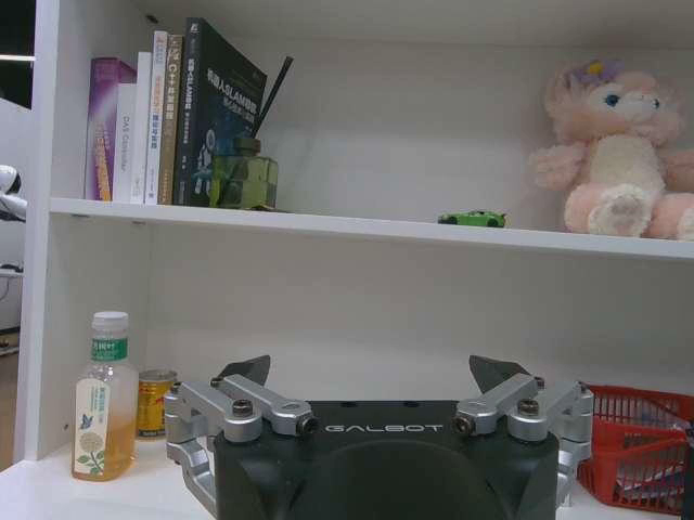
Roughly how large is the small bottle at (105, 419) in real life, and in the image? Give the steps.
Actual size: about 20.4 cm
Endpoints: (102, 479), (111, 312)
Size in pixels = sqrt((111 - 102)^2 + (479 - 312)^2) = 167 px
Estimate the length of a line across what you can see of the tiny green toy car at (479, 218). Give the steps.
Actual size: about 7.9 cm
Endpoints: (441, 215), (505, 220)
Size in pixels = sqrt((505 - 441)^2 + (220 - 215)^2) = 64 px
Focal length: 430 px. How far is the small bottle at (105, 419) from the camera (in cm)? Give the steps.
Distance = focal length * actual size / size in pixels = 430 * 20.4 / 167 = 52.5 cm
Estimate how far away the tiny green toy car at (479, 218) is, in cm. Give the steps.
Distance = focal length * actual size / size in pixels = 430 * 7.9 / 64 = 53.1 cm
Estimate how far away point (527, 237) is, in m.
0.484
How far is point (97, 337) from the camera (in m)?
0.522
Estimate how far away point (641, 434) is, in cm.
52.5
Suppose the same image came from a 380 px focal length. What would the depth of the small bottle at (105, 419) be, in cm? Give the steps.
Distance = focal length * actual size / size in pixels = 380 * 20.4 / 167 = 46.4 cm
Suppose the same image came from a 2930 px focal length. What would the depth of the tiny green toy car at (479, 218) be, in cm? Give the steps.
Distance = focal length * actual size / size in pixels = 2930 * 7.9 / 64 = 361.7 cm
